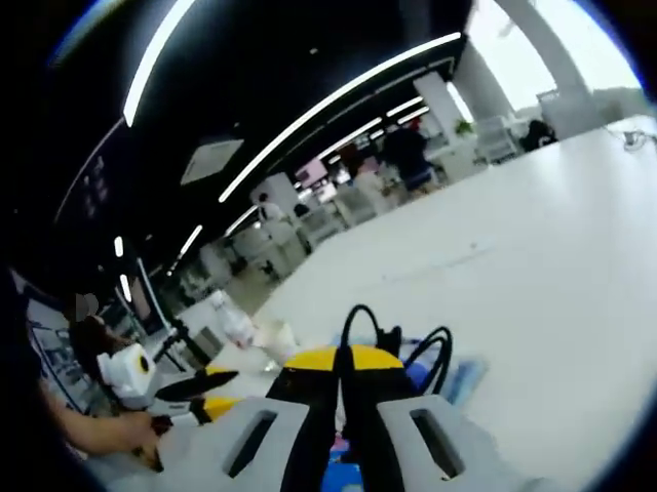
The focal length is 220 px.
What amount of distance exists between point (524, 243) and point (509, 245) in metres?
0.028

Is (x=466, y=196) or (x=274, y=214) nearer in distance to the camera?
(x=466, y=196)

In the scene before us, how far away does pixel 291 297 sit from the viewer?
0.679 meters

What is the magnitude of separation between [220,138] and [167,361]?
2.829 m

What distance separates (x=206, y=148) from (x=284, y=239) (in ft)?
6.471

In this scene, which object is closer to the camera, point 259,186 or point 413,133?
point 413,133

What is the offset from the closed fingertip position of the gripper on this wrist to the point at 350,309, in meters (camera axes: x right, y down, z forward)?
(0.012, 0.062, 0.299)

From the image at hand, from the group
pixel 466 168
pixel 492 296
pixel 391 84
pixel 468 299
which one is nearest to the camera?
pixel 492 296

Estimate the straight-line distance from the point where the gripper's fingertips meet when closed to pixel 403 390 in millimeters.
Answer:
66

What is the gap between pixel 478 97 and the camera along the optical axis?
3236 millimetres

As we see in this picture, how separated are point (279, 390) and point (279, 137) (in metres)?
4.335

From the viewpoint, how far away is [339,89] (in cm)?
304.9

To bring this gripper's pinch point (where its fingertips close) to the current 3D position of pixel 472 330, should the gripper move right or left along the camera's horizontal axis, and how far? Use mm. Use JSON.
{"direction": "right", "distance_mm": 148}

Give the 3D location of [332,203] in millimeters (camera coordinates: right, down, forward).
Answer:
(-100, -709, 3245)

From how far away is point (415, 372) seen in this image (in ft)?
0.649

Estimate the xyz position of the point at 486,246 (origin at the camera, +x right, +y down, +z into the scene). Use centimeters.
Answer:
(26.9, -0.7, 33.5)

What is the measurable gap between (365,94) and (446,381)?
5.313 m

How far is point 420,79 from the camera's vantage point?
3.855 metres

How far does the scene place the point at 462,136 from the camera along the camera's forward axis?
2.620 meters

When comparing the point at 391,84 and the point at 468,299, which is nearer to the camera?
the point at 468,299

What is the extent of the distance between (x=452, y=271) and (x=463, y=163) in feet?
9.165

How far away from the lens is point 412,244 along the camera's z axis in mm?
535

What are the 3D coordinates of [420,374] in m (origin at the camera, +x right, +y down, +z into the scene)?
(0.085, 0.130, 0.191)

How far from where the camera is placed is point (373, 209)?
2.593 m

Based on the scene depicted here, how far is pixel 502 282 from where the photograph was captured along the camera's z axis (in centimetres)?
24.1

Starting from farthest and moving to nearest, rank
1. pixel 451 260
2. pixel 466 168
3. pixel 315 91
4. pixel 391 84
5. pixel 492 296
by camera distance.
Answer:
pixel 391 84 → pixel 315 91 → pixel 466 168 → pixel 451 260 → pixel 492 296

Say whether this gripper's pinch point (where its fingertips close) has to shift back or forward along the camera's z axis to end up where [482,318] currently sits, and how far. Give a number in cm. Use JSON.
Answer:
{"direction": "forward", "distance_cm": 8.9}
